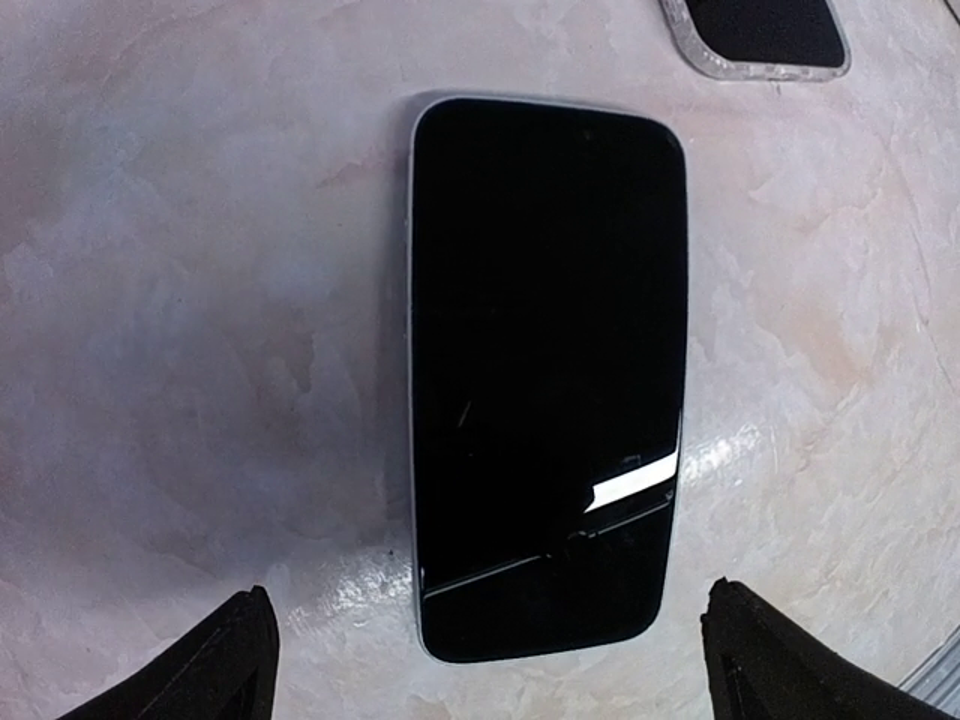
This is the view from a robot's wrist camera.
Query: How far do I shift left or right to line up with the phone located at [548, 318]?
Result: 0.6in right
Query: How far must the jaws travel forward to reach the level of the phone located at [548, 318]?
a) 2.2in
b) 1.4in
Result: a
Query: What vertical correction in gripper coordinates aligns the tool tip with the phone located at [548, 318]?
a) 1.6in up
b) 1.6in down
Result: a
